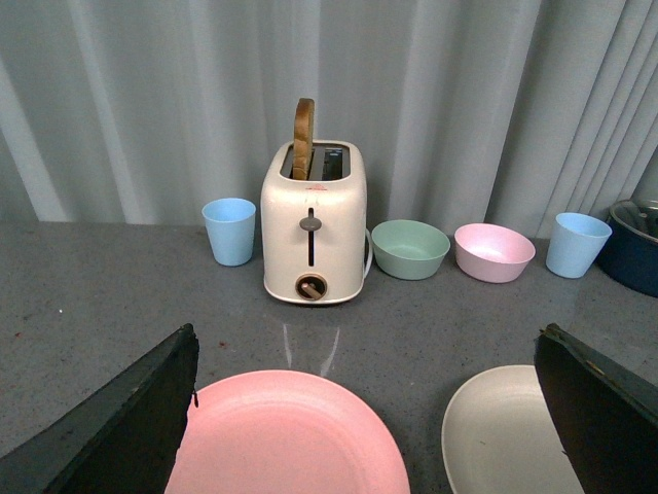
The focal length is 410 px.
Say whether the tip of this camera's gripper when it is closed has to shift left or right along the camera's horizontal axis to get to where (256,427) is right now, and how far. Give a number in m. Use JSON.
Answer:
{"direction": "left", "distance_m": 0.079}

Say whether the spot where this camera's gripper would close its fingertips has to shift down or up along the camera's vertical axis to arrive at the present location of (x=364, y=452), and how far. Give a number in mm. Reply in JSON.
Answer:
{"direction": "down", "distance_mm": 157}

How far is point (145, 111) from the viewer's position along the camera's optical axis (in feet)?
2.121

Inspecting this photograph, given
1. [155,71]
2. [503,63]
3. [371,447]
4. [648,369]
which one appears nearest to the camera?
[371,447]

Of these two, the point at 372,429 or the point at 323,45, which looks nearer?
the point at 372,429

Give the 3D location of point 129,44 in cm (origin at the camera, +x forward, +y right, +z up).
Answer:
(58.9, -28.9, 30.1)

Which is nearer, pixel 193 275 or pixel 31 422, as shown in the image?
pixel 31 422

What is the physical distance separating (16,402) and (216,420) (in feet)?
0.675

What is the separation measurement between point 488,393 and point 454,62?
46.5 centimetres

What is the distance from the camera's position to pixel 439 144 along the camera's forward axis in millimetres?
675

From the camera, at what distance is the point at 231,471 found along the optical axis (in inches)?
14.10

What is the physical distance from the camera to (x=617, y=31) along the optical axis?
544 millimetres

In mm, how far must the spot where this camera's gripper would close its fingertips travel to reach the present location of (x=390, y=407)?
351

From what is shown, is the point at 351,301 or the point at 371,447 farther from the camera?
the point at 351,301

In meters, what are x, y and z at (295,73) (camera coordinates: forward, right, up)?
(0.604, -0.049, 0.265)

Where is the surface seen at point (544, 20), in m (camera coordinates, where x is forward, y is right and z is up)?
(0.568, 0.302, 0.325)

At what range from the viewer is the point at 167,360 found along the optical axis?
0.269ft

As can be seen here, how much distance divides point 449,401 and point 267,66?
1.724 ft

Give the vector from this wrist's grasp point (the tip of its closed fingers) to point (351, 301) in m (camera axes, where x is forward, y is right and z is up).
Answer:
(0.465, 0.022, -0.045)

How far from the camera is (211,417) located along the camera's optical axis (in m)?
0.397

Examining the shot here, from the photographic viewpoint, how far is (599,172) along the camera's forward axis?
665 mm

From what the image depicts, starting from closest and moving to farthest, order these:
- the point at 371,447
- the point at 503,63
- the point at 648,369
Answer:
1. the point at 371,447
2. the point at 648,369
3. the point at 503,63

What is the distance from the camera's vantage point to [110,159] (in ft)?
2.194

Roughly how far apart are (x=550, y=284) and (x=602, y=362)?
1.977ft

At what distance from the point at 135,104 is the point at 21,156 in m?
0.215

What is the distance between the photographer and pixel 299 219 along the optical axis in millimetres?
471

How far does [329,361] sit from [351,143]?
1.231 feet
